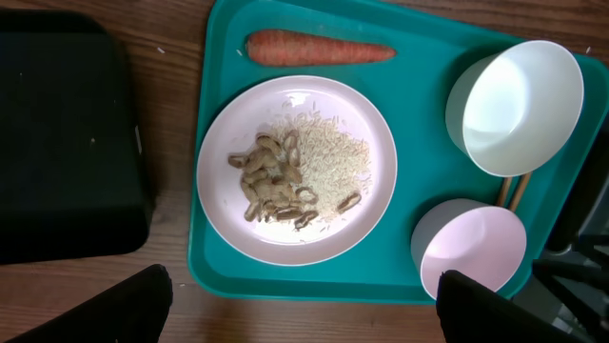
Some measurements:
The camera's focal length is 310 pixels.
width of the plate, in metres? 0.186
